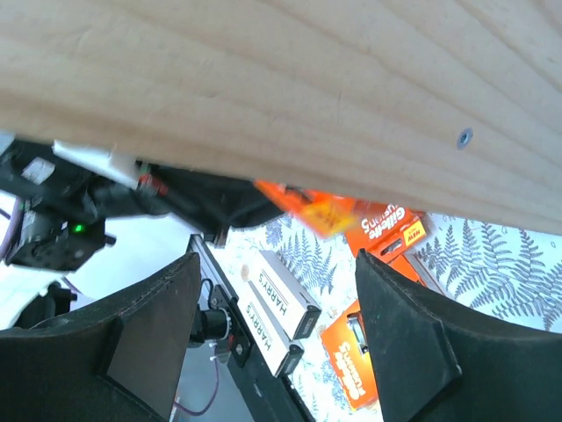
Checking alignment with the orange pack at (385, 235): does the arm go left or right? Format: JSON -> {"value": "right"}
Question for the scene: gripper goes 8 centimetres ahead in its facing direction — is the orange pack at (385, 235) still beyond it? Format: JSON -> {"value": true}
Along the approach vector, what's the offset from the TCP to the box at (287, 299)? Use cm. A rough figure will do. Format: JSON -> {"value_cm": 16}
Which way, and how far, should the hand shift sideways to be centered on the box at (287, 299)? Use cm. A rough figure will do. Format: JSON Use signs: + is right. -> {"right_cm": 1}
